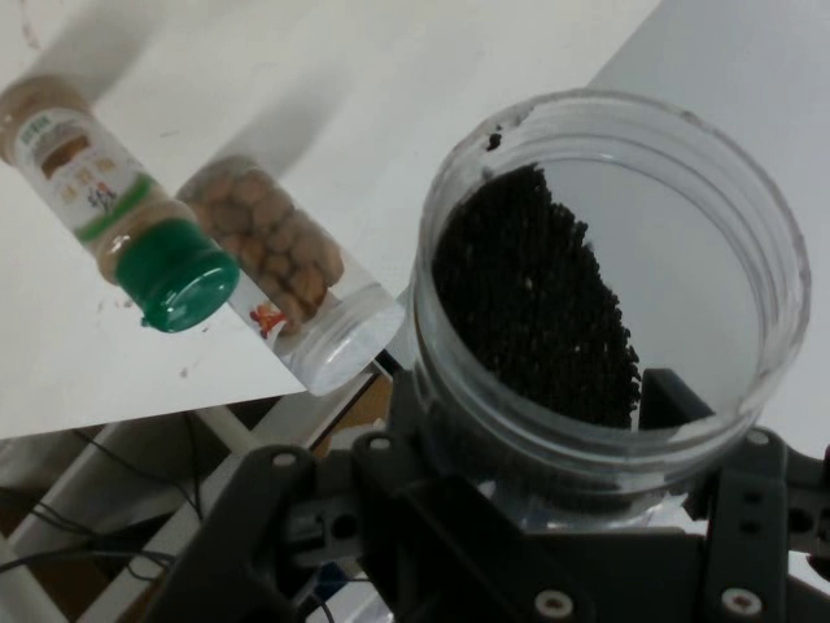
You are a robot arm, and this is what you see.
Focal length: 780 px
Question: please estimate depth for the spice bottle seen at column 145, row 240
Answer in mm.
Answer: About 264 mm from the camera.

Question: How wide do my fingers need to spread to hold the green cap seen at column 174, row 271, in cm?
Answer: Something like 3.7 cm.

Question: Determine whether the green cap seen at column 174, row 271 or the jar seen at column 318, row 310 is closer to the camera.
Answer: That's the green cap.

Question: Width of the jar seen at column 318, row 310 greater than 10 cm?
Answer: No

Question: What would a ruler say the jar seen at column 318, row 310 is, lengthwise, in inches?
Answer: Maybe 5.2 in.

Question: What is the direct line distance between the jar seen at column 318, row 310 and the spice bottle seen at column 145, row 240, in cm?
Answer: They're about 12.4 cm apart.

